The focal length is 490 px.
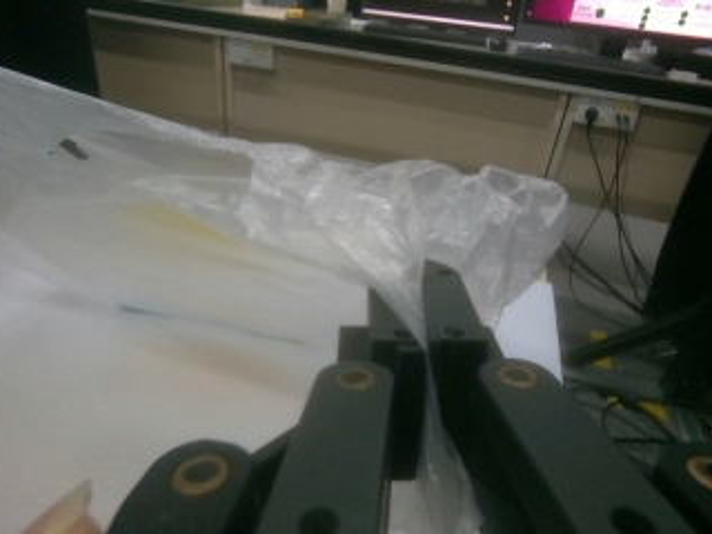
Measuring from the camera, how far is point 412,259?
13.2 cm

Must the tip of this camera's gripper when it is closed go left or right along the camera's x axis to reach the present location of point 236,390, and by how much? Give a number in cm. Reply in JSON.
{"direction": "left", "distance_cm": 9.6}

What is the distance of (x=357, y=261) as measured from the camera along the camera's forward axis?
0.445ft

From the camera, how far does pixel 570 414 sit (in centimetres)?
6.2

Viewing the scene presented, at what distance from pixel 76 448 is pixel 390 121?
62.88 inches

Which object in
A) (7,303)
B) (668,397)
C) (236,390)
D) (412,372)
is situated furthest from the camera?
(668,397)

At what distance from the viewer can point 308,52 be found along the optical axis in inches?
66.26

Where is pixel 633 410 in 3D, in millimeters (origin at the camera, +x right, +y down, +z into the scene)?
(739, 383, 1266)

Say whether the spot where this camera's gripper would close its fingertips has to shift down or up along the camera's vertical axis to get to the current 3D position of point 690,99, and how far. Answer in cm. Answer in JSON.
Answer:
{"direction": "up", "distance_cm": 37.4}

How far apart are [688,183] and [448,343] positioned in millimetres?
1387

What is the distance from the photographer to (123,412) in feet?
1.061

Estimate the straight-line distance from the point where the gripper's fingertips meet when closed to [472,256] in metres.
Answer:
0.046

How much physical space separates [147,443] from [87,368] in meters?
0.090

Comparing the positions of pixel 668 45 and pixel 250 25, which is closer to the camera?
pixel 250 25

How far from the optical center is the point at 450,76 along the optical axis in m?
1.590

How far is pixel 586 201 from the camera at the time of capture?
163.6cm

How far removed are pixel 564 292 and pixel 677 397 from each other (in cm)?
54.1

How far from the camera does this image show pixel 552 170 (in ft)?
5.332

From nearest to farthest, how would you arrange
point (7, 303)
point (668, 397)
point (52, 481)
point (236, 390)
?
point (52, 481) < point (236, 390) < point (7, 303) < point (668, 397)

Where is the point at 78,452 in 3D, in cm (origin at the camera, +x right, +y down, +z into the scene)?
(-16.8, 11.3, 29.6)

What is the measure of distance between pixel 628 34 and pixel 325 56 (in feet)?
3.336

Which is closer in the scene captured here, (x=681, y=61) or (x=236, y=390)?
(x=236, y=390)

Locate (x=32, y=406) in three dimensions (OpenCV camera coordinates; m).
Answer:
(-0.214, 0.092, 0.322)

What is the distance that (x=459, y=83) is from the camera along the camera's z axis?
1594mm

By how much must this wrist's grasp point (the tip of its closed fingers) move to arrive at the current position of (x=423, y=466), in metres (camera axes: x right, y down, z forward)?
(0.001, 0.029, -0.027)

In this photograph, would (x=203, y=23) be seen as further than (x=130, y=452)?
Yes

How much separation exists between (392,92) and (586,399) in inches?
45.31
